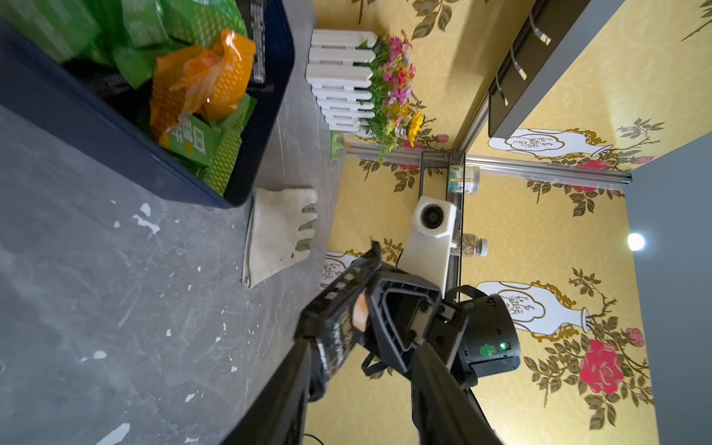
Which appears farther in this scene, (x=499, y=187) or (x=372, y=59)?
(x=499, y=187)

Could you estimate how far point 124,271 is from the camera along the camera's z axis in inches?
6.98

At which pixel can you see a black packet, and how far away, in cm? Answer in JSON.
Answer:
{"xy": [338, 330], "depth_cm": 11.8}

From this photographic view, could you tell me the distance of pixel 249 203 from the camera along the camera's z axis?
1.052ft

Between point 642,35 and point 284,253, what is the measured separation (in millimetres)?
736

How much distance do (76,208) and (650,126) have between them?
41.01 inches

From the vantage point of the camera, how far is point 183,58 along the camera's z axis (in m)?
0.148

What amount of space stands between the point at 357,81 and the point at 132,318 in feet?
1.382

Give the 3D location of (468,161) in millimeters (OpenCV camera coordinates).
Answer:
(376, -171, 843)

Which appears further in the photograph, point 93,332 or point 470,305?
point 470,305

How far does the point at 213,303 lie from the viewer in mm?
276

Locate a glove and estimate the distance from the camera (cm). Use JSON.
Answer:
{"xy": [277, 239], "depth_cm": 40.0}

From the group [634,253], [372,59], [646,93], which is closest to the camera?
[372,59]

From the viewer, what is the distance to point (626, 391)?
673 mm

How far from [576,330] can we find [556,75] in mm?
706

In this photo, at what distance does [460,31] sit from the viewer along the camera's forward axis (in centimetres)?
48.9

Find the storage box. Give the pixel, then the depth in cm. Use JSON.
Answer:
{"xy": [115, 135], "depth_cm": 11.8}

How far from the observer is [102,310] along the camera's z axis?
0.543 feet

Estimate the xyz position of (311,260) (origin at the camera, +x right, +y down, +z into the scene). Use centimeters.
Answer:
(-11.5, 10.4, 62.4)

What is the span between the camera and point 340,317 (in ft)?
0.392
